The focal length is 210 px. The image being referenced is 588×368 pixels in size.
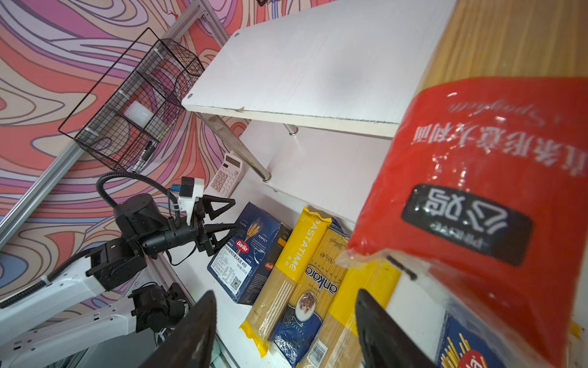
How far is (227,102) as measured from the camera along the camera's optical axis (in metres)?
0.305

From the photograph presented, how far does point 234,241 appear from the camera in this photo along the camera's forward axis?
0.536 m

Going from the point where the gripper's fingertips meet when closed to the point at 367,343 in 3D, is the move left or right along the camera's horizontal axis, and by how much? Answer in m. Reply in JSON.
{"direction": "right", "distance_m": 0.035}

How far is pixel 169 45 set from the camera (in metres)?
0.632

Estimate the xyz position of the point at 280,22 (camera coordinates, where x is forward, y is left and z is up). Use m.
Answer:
(0.351, 0.002, 0.256)

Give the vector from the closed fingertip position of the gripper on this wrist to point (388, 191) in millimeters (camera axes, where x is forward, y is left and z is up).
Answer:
(17, -59, 46)

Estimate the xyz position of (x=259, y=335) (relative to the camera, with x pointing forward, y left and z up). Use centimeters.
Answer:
(43.9, 4.8, -30.6)

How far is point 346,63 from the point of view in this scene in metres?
0.218

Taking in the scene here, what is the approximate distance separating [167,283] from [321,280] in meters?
0.529

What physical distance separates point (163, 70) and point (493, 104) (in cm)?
78.3

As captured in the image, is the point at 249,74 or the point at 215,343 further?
the point at 215,343

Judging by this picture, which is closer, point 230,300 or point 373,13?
point 373,13

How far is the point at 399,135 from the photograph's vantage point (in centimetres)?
12.8

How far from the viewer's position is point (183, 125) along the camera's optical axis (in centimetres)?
75.9

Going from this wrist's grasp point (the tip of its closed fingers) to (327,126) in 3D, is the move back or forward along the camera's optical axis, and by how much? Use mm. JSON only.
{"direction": "forward", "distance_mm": 108}

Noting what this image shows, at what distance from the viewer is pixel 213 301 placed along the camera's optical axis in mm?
90

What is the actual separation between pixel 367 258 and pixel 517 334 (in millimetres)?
54

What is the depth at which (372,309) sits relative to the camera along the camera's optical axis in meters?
0.078

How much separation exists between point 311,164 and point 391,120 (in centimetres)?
38.2

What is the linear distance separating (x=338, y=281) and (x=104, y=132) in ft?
2.379

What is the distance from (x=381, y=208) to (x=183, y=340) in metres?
0.102

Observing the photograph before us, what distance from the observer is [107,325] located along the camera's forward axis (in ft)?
1.438

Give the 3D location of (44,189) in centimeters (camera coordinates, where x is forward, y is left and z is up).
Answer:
(53.2, 61.4, -1.7)

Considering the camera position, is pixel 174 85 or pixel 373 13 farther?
pixel 174 85

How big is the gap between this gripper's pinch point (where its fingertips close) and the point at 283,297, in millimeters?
406

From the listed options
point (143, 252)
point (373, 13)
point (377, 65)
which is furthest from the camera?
point (143, 252)

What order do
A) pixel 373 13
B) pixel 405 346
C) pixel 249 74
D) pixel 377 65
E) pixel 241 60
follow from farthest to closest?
1. pixel 241 60
2. pixel 249 74
3. pixel 373 13
4. pixel 377 65
5. pixel 405 346
